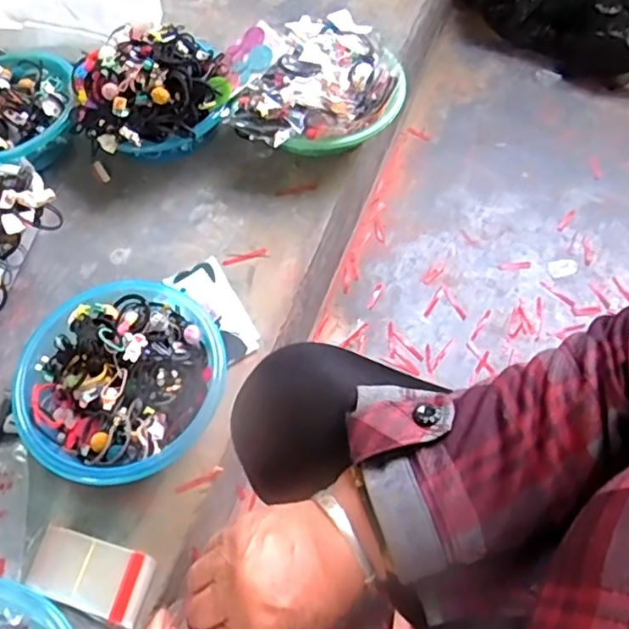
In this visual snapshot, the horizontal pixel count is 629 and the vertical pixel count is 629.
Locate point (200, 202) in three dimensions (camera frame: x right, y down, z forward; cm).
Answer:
(-16.3, -16.0, 86.3)

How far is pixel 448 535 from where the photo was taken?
0.375m

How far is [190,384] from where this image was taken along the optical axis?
2.200 feet

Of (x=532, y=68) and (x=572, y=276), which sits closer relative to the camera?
(x=572, y=276)

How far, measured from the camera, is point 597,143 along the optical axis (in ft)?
3.827

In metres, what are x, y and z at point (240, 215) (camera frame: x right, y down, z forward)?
(-0.105, -0.140, 0.856)

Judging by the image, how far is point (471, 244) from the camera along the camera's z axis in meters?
1.062

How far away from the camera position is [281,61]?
2.767 ft

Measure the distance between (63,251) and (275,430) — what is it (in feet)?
1.632

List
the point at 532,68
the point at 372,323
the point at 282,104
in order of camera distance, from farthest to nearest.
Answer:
the point at 532,68 → the point at 372,323 → the point at 282,104

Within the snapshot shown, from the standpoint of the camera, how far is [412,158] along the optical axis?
1.150 m

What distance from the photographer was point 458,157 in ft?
3.809

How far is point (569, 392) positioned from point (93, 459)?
46.8 cm

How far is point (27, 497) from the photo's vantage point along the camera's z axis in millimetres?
670

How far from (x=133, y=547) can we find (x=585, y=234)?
2.805 feet

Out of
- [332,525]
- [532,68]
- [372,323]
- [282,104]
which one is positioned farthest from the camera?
[532,68]

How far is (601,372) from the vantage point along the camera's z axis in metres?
0.379

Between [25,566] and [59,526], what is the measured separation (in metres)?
0.048

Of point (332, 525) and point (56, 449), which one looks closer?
point (332, 525)

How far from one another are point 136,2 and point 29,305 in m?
0.525

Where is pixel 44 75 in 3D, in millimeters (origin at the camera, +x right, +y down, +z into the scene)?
(-405, -358, 880)

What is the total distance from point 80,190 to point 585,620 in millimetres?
806

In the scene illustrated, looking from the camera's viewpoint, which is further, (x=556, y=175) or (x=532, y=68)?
(x=532, y=68)
